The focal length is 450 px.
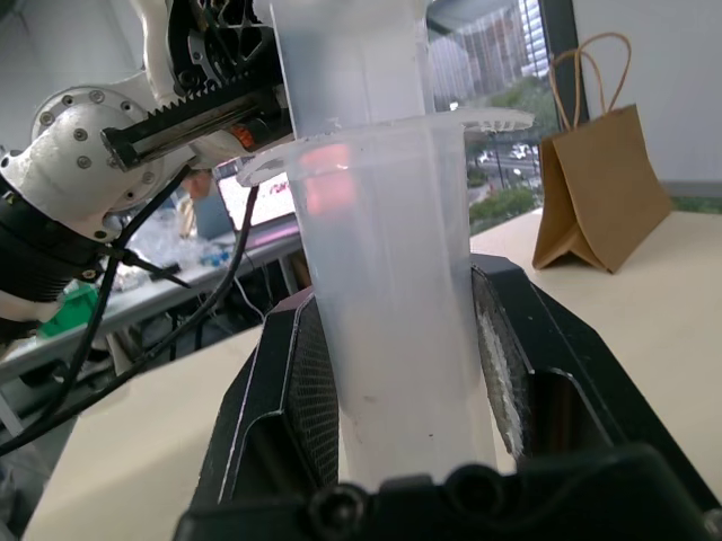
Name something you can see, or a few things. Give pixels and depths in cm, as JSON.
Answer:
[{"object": "syringe barrel", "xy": [390, 327], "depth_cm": 8.3}]

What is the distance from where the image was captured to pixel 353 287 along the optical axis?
8.3 centimetres

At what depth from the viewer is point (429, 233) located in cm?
8.0

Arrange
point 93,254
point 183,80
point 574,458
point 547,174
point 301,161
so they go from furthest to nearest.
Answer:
1. point 547,174
2. point 93,254
3. point 183,80
4. point 301,161
5. point 574,458

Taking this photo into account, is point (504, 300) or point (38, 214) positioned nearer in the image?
point (504, 300)

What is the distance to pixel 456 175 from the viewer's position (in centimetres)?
8.0

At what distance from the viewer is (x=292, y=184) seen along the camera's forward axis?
8.4cm

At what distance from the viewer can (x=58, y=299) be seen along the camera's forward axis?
0.799ft

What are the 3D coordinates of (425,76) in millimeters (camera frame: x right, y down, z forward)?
(13, -37, 84)

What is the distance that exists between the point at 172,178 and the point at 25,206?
0.221 feet

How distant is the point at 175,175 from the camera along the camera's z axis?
0.778 ft

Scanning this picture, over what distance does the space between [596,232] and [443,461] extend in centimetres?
50.5

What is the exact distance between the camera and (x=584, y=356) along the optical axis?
0.208 ft

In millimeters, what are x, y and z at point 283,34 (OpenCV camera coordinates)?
(-14, -46, 86)

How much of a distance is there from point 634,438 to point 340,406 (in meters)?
0.054

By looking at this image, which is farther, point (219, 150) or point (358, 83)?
point (219, 150)

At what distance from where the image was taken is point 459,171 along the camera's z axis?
81mm

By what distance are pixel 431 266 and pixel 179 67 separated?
0.137 meters
